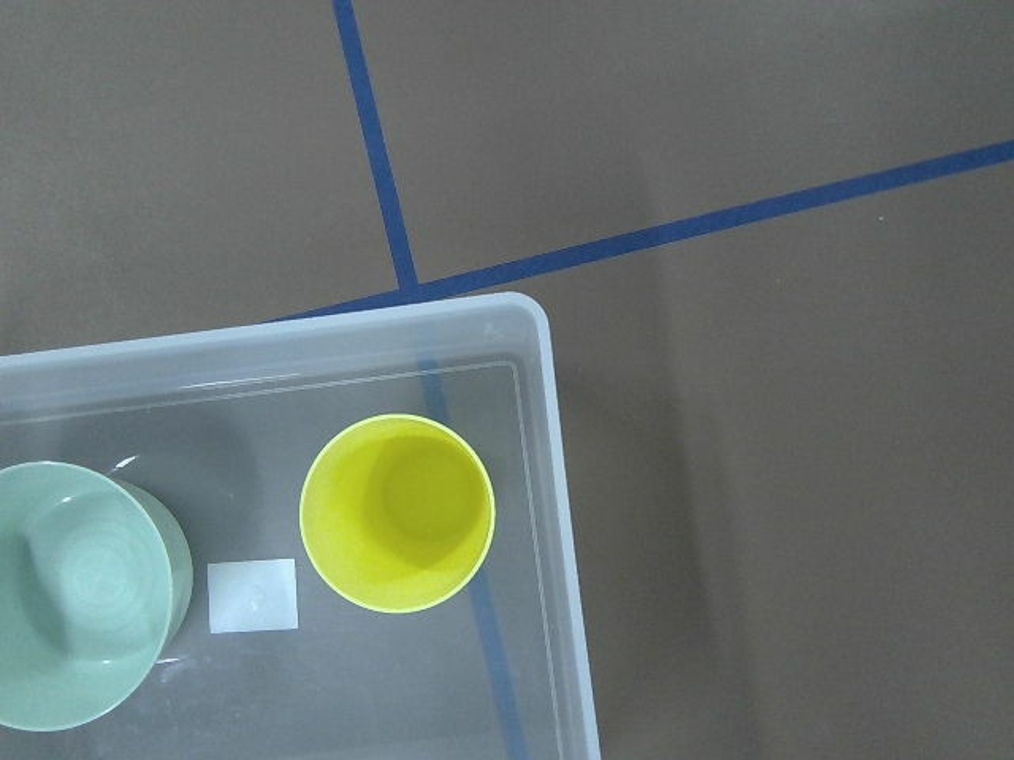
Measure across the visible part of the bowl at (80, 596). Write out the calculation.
Real size ≈ 11.5 cm
Edges: (96, 474), (96, 718)
Apparent size = 718 − 474 = 244 px
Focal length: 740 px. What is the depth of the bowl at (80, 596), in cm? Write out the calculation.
Distance from the camera = focal length × real size / apparent size = 740 × 11.5 / 244 = 34.9 cm
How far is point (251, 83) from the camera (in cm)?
38.4
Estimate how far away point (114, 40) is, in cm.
38.8
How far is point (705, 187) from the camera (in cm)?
37.3
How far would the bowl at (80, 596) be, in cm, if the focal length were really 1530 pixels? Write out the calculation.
Distance from the camera = focal length × real size / apparent size = 1530 × 11.5 / 244 = 72.1 cm
